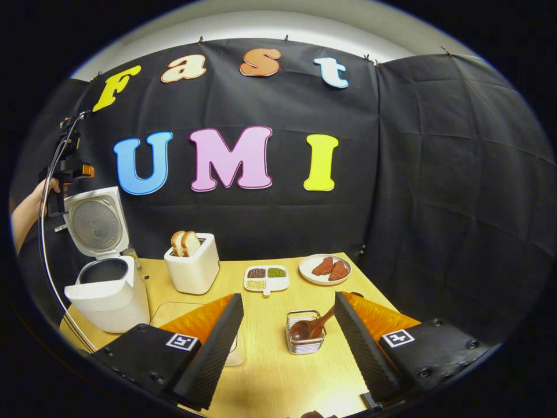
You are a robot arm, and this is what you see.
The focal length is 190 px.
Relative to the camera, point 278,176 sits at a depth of 81.8 cm.
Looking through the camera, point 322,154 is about 85.3 cm away.
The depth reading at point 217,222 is 78.9 cm.
